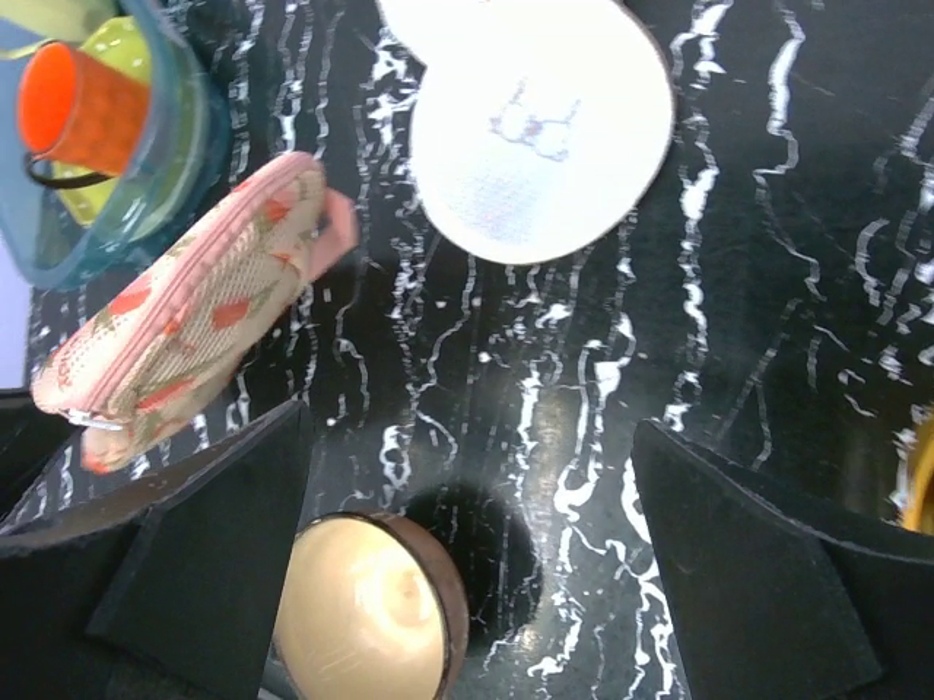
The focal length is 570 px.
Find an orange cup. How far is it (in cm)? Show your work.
Pixel: (82, 110)
Endpoints: (58, 161), (99, 61)
Span in pixels = √((99 - 58)² + (161 - 61)²) = 108 px
Real span ≈ 8.4 cm
Distance = focal length · real span / span in pixels = 570 · 8.4 / 108 = 44.3 cm
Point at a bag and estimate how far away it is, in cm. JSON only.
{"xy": [161, 350], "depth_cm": 23.4}
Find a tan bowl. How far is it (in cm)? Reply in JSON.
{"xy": [374, 620], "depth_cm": 38.2}
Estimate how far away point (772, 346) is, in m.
0.287
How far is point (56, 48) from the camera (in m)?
0.434
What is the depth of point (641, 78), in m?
0.310
